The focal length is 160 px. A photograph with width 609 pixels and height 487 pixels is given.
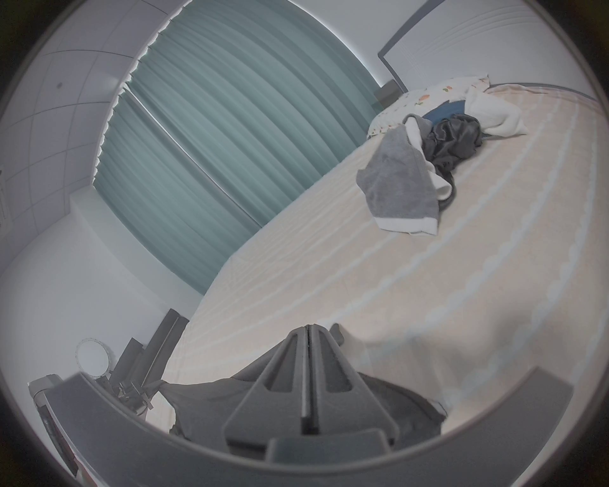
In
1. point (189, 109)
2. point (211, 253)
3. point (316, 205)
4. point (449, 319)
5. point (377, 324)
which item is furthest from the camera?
point (211, 253)

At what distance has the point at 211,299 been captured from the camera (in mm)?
865

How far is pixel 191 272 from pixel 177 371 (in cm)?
191.5

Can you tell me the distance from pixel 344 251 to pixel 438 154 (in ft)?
0.88

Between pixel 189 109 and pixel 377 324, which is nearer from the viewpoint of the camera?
pixel 377 324

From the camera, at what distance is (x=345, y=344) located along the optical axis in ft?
0.62

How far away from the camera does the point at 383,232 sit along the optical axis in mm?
288

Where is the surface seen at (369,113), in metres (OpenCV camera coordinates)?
(0.574, -1.159, 1.163)

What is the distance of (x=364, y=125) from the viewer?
1.22 m

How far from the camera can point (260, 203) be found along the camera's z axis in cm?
156.3

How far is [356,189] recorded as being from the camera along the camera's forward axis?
0.51m

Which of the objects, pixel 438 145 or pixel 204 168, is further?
pixel 204 168

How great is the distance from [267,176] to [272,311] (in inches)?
53.14

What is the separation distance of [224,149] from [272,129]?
1.583 ft

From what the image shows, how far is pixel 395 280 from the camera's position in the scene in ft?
0.67

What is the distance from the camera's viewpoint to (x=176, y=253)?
189.2cm

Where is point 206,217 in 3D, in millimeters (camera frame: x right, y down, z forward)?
(-1082, -293, 1648)

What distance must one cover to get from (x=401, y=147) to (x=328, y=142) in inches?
51.02

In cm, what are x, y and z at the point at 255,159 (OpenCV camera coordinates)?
(-44.2, -76.3, 135.6)

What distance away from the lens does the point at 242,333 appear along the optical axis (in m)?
0.38

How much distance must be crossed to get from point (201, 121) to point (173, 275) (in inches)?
83.33

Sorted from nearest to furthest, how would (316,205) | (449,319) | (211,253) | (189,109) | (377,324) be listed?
(449,319) < (377,324) < (316,205) < (189,109) < (211,253)

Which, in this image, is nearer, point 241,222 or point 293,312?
point 293,312
